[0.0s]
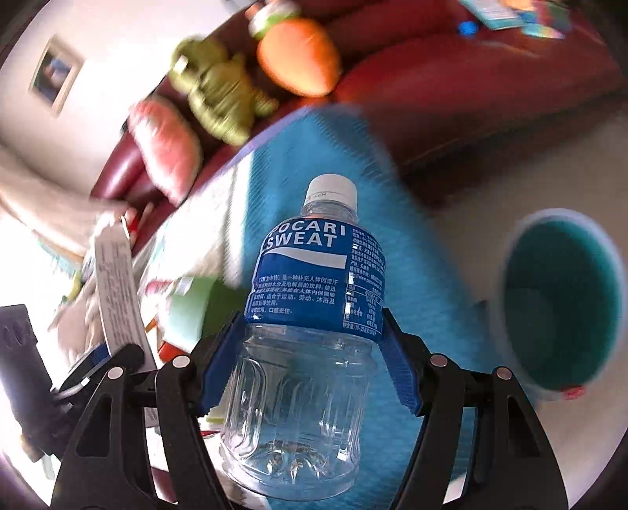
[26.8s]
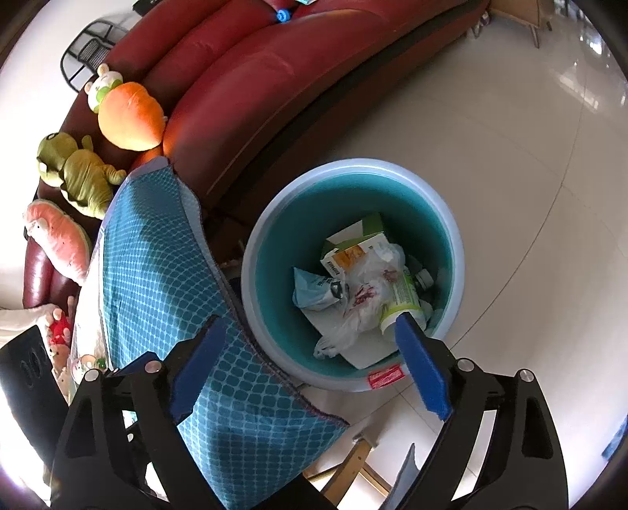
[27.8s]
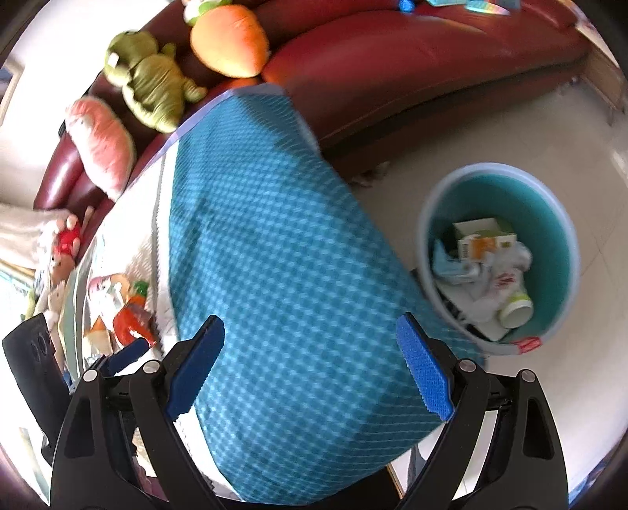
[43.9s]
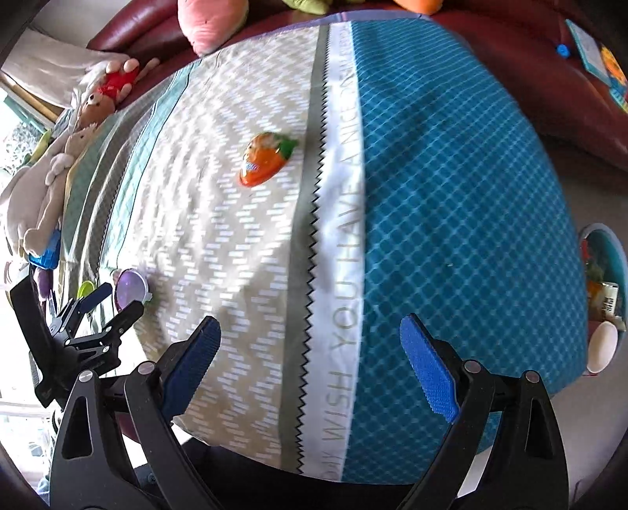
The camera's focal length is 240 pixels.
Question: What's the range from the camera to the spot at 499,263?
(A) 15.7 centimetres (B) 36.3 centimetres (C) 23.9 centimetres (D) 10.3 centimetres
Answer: (A)

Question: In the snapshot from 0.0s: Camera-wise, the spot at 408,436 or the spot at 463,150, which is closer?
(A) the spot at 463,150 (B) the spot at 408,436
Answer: (B)

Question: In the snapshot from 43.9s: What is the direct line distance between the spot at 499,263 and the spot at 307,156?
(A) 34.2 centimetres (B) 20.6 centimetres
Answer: (B)

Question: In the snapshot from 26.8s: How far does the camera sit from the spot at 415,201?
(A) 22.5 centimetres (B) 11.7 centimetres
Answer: (A)

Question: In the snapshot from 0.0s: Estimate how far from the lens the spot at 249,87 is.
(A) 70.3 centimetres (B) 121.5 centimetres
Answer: (A)

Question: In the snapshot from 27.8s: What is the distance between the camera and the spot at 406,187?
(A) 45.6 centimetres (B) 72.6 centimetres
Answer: (B)

